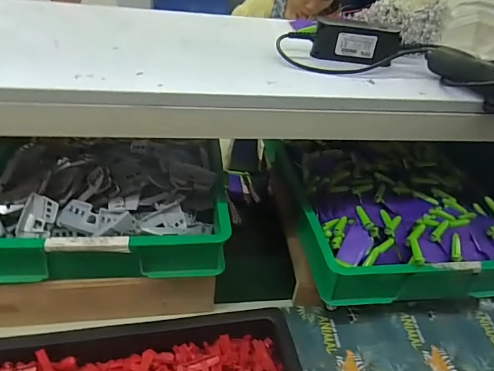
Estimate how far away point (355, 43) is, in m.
0.569
